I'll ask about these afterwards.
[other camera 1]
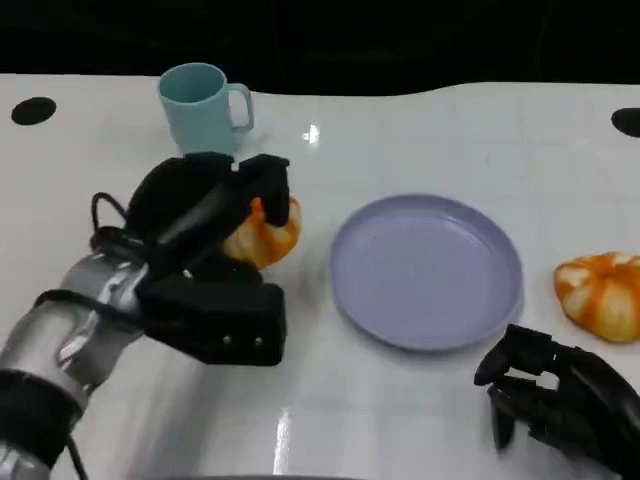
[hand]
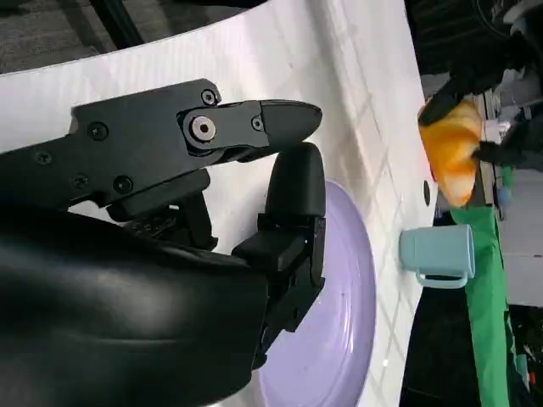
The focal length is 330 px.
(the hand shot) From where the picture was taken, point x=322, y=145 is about 0.350 metres away.
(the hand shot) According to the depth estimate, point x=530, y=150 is 0.268 metres from the camera.
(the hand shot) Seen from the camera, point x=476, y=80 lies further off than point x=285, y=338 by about 0.068 metres.
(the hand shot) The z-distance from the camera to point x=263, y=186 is 0.270 metres.
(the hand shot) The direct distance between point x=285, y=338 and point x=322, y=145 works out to 0.196 metres.
